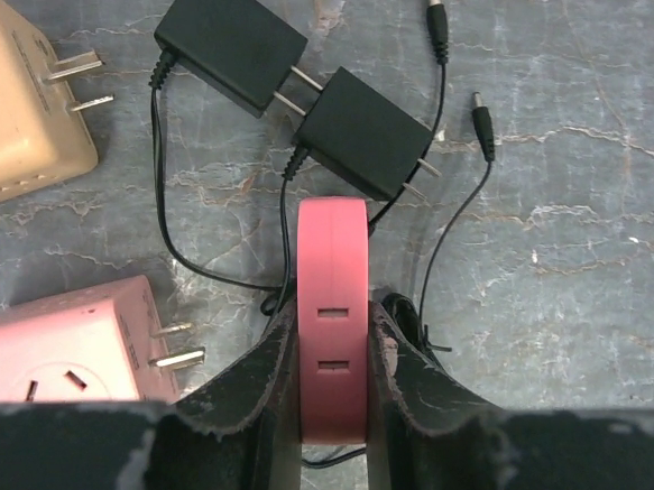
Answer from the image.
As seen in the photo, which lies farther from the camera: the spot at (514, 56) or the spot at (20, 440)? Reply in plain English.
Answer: Of the spot at (514, 56) and the spot at (20, 440), the one with the larger depth is the spot at (514, 56).
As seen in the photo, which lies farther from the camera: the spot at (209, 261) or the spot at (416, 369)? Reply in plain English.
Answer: Of the spot at (209, 261) and the spot at (416, 369), the one with the larger depth is the spot at (209, 261).
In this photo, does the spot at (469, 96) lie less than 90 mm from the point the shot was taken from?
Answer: nope
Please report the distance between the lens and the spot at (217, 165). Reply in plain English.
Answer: Looking through the camera, the spot at (217, 165) is about 214 mm away.
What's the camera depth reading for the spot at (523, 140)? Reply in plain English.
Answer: The image puts the spot at (523, 140) at a depth of 237 mm.
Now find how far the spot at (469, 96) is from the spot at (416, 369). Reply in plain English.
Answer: In the real scene, the spot at (416, 369) and the spot at (469, 96) are separated by 176 mm, point to point.
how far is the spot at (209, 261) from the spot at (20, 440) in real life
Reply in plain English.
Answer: Measured in 3D, the distance from the spot at (20, 440) to the spot at (209, 261) is 187 mm.
